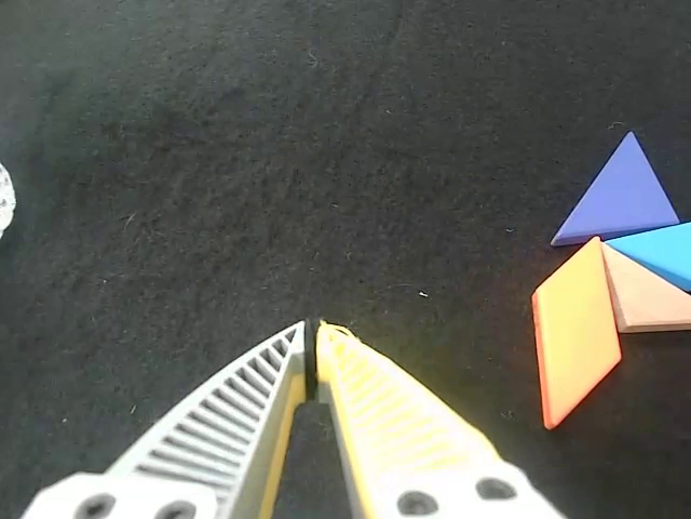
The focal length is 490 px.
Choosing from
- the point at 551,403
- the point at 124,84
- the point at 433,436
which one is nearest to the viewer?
the point at 433,436

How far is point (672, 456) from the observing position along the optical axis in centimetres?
15.2

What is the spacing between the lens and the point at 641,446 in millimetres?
154

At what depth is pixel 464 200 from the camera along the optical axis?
0.668 feet

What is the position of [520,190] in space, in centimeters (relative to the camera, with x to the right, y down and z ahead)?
(7.7, -2.6, 20.4)

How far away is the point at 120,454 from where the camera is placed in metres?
0.166

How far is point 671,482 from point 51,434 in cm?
20.3

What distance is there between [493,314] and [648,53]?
160 mm

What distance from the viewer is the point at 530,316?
0.582 feet

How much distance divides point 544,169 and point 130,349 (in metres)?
0.181

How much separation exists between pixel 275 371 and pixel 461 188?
0.128 metres

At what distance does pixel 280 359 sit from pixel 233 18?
8.91 inches

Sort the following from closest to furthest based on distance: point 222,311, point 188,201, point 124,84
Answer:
point 222,311 < point 188,201 < point 124,84

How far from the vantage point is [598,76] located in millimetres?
231

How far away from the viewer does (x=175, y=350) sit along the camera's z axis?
0.183 meters

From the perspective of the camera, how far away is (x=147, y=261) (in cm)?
20.3

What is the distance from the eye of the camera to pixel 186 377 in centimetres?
17.8

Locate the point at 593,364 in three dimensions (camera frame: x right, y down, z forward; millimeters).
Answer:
(83, 36, 159)

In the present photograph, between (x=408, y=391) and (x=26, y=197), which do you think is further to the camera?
(x=26, y=197)

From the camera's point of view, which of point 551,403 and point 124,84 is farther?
point 124,84

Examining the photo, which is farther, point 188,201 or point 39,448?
point 188,201

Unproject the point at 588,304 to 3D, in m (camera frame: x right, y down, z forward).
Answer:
(0.087, 0.017, 0.168)

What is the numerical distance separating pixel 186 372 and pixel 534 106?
188mm
